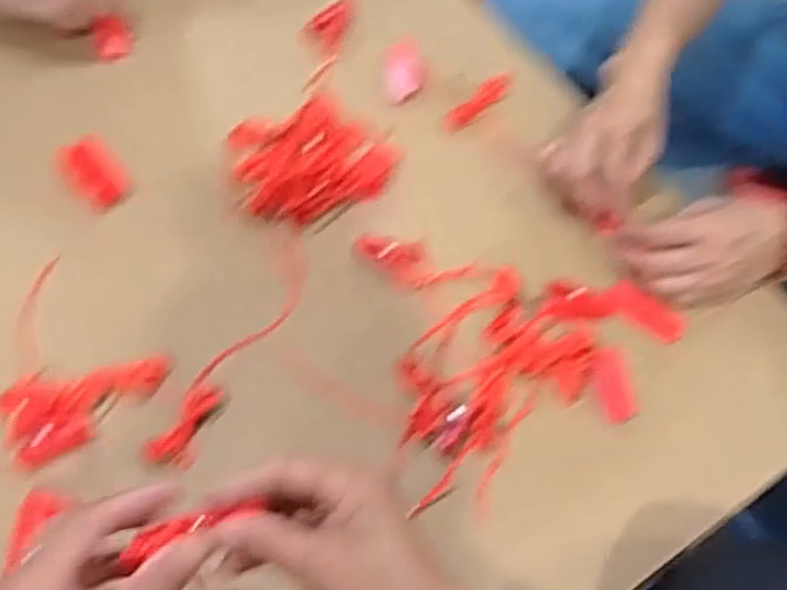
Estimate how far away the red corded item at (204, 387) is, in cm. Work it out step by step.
Edges: (303, 250), (158, 467)
Physical size: about 18.1 cm
Size in the image = sqrt((303 - 158)^2 + (467 - 250)^2) = 261 px
Focal length: about 830 px
Distance from the camera = focal length * physical size / size in the image = 830 * 18.1 / 261 = 57.6 cm
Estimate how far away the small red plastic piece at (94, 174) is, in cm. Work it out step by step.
Edges: (73, 143), (115, 206)
Physical size: about 5.8 cm
Size in the image = sqrt((115 - 73)^2 + (206 - 143)^2) = 76 px
Distance from the camera = focal length * physical size / size in the image = 830 * 5.8 / 76 = 63.3 cm
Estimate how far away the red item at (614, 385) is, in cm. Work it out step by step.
Edges: (604, 346), (621, 423)
Physical size: about 5.4 cm
Size in the image = sqrt((621 - 604)^2 + (423 - 346)^2) = 79 px
Distance from the camera = focal length * physical size / size in the image = 830 * 5.4 / 79 = 56.7 cm
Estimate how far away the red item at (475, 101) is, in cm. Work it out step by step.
Edges: (447, 128), (509, 78)
Physical size: about 6.6 cm
Size in the image = sqrt((509 - 447)^2 + (128 - 78)^2) = 80 px
Distance from the camera = focal length * physical size / size in the image = 830 * 6.6 / 80 = 68.5 cm
